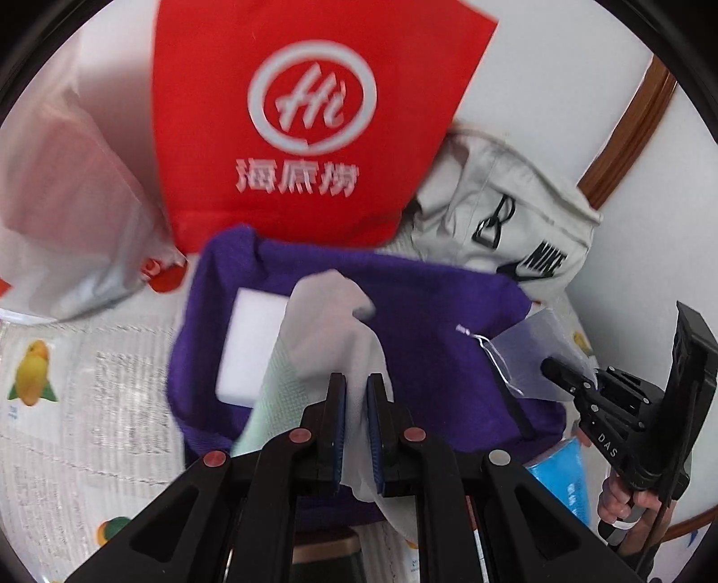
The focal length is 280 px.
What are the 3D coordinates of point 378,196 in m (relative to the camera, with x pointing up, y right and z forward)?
(0.102, 0.022, 0.228)

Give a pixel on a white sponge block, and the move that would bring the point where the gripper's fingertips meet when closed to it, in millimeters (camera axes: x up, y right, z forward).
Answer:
(251, 340), offset (16, -68, 43)

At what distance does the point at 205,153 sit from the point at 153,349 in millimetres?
155

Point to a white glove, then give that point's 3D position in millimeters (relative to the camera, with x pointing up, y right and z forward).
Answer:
(323, 332), at (-10, -15, 133)

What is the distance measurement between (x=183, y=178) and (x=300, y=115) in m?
0.100

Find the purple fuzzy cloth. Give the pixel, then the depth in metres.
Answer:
[426,323], 0.267 metres

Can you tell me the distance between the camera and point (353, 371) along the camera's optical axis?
0.123 m

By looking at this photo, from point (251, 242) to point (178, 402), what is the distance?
0.423ft

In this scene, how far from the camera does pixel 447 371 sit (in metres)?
0.246

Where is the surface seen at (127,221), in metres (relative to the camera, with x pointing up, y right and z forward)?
(0.073, -0.183, 0.157)

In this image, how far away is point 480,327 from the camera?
0.289 metres

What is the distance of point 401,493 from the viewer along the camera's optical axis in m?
0.066

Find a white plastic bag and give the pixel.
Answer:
(62, 179)

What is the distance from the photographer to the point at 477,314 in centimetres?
29.5

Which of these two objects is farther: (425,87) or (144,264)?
(144,264)

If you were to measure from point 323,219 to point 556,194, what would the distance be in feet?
0.921

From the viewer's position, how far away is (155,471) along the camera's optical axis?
13.1 centimetres

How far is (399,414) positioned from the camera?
3.57 inches

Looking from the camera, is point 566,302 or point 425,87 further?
point 566,302

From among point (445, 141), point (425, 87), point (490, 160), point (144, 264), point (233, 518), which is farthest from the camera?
point (445, 141)

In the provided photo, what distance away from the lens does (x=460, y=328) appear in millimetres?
278

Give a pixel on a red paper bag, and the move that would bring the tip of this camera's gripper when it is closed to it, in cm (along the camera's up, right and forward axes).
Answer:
(305, 120), offset (16.4, -3.3, 2.1)
